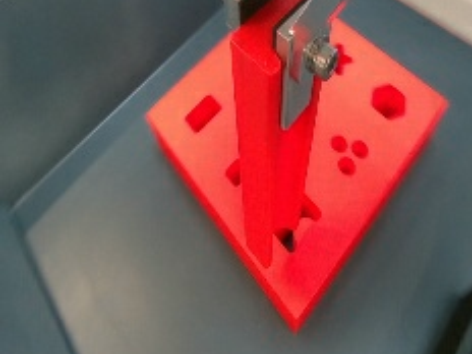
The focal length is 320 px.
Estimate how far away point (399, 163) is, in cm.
29.6
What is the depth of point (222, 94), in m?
0.35
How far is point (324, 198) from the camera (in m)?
0.29
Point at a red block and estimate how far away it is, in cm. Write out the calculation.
Location: (373, 119)
Opposite edges: (187, 75), (373, 217)
Size in pixels = √((373 − 187)² + (217 − 75)²) = 234 px
True size ≈ 23.0 cm
Distance from the camera = focal length × true size / size in pixels = 320 × 23.0 / 234 = 31.5 cm
